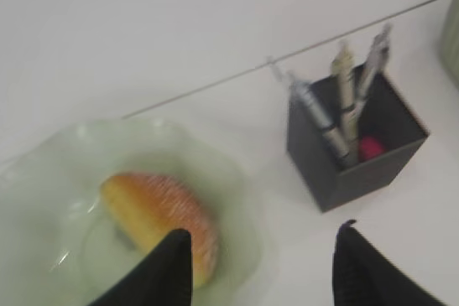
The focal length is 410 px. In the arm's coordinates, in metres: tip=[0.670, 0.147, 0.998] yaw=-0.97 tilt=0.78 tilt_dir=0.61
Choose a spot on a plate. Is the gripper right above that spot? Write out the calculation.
Plate: pixel (58, 251)
Where the gripper would land: (260, 303)
Error right in the picture ≈ -0.173 m
Error up in the picture ≈ 0.040 m
Picture right, in the arm's axes = (cos(yaw), sin(yaw)) = (cos(-0.97), sin(-0.97)) = (0.565, -0.825)
Picture up, in the arm's axes = (-sin(yaw), cos(yaw)) = (0.825, 0.565)
Move = error right × picture right + error up × picture up = -0.173 × (0.565, -0.825) + 0.040 × (0.825, 0.565) = (-0.065, 0.165) m
Target = tip + move = (0.670, 0.147) + (-0.065, 0.165) = (0.605, 0.312) m
Length of the move = √((-0.065)² + 0.165²) = 0.177 m
Lined up (within 0.02 m)? 0.177 ≥ 0.02, so no
